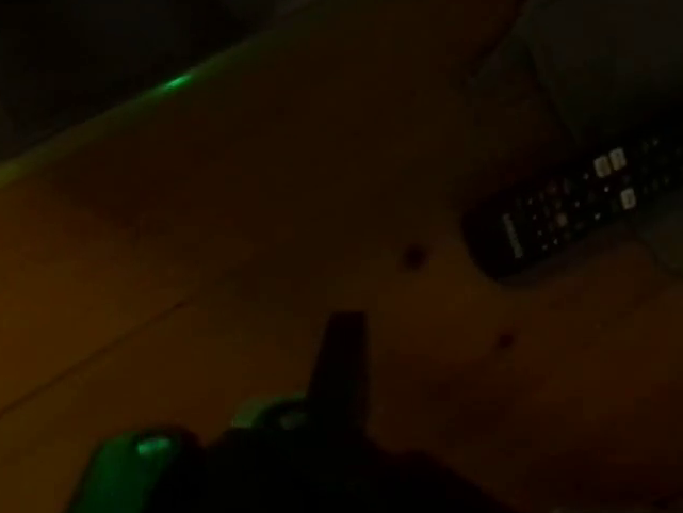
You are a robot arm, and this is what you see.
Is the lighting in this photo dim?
Yes, the photo is very dark.
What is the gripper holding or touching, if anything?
Nothing that can be seen
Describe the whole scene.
A dimly lit wooden surface fills most of the view, with a dark remote control on the right side. Dark gripper parts with a green glow reach in from the bottom. A dark area lies beyond the edge of the wood at the upper left, where a small green light shines.
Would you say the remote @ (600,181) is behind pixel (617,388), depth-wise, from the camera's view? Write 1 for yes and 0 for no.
0
